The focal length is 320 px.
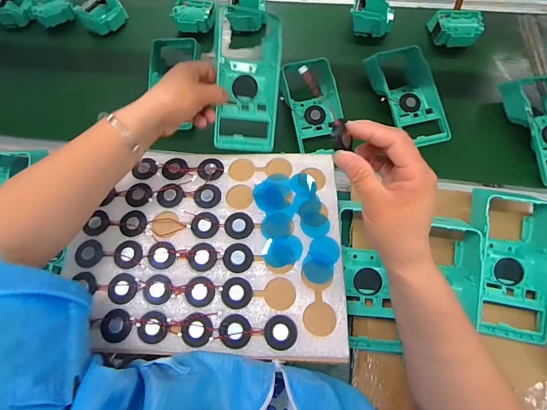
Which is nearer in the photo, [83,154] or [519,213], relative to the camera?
[83,154]

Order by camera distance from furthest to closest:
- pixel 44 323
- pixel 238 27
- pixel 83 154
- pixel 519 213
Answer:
pixel 238 27 > pixel 519 213 > pixel 83 154 > pixel 44 323

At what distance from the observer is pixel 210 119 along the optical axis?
39.5 cm

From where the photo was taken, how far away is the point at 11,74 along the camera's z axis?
2.466 feet

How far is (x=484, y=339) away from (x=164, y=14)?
84.5cm

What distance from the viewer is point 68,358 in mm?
240

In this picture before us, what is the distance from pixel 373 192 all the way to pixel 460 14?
567 millimetres

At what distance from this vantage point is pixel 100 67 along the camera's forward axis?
29.38 inches

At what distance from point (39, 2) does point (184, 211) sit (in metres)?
0.65

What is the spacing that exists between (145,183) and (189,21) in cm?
41.0

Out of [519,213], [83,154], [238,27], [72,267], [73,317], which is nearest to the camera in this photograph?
[73,317]

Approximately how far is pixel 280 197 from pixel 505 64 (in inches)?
23.04

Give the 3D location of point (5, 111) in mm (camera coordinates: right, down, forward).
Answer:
(-668, -232, 747)

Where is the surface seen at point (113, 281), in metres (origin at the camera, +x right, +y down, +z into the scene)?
(-0.186, 0.089, 0.359)

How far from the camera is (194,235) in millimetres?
379

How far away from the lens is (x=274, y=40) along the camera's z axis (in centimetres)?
42.5

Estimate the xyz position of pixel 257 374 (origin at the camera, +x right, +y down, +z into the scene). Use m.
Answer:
(-0.015, 0.154, 0.290)

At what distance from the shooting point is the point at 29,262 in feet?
1.00

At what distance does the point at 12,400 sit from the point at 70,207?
181 millimetres

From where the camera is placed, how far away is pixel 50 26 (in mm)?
668

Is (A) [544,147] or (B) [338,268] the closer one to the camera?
(B) [338,268]

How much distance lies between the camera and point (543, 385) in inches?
15.87

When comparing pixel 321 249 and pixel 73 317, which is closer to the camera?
pixel 73 317
